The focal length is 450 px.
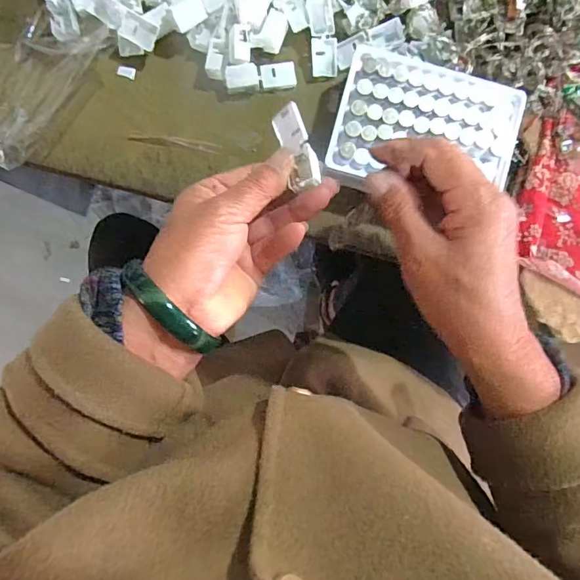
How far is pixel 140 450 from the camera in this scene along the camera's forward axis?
0.249 m

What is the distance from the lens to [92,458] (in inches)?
9.05

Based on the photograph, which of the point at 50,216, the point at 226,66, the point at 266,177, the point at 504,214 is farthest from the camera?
the point at 50,216

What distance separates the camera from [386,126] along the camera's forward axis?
321 mm

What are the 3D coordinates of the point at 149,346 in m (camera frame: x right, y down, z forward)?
(-0.076, 0.030, 0.243)

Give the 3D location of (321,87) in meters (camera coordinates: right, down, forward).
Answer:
(0.025, -0.160, 0.355)

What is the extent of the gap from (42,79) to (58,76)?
11 millimetres

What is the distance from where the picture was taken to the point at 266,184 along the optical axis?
26.1cm

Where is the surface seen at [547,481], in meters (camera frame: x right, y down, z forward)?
(0.136, 0.101, 0.236)

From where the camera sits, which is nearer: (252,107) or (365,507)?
(365,507)

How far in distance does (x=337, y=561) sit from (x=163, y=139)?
1.009 feet

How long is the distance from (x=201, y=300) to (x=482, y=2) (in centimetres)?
29.8

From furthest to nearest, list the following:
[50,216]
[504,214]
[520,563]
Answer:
[50,216] > [504,214] > [520,563]

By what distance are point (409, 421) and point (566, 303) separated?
15.6 centimetres

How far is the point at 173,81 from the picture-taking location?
35.2cm

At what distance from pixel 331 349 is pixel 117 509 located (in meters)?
0.252

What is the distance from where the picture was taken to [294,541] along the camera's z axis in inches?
7.39

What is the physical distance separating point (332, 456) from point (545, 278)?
23.2 centimetres

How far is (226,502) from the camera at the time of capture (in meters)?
0.198

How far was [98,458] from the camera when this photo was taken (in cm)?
23.1

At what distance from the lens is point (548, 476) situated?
0.235m

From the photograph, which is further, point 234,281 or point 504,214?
point 234,281

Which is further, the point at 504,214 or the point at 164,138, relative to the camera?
the point at 164,138
